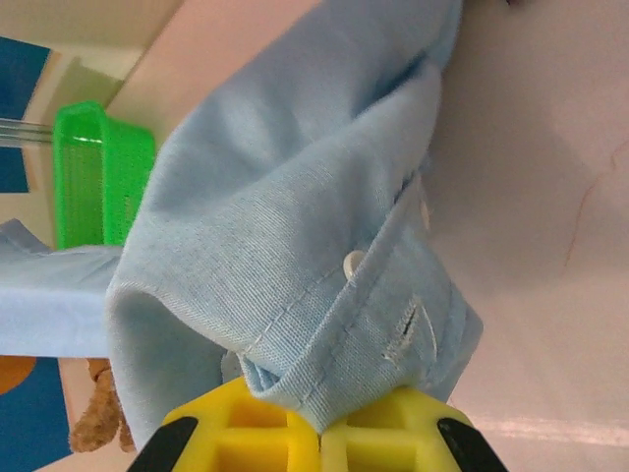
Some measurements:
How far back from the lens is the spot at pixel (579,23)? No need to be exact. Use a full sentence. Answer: Judging by eye, the spot at pixel (579,23) is 26 cm from the camera.
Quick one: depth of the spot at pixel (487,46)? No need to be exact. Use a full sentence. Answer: The distance between the lens and the spot at pixel (487,46) is 29 cm.
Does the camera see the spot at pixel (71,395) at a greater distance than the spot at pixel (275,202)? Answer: Yes.
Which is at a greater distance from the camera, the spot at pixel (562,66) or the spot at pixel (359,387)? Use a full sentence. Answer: Between the spot at pixel (562,66) and the spot at pixel (359,387), the object deeper in the scene is the spot at pixel (562,66).
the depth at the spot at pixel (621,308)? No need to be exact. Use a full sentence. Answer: In this image, the depth of the spot at pixel (621,308) is roughly 25 cm.
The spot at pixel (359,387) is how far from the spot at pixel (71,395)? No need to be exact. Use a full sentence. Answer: The Euclidean distance from the spot at pixel (71,395) to the spot at pixel (359,387) measures 88 cm.
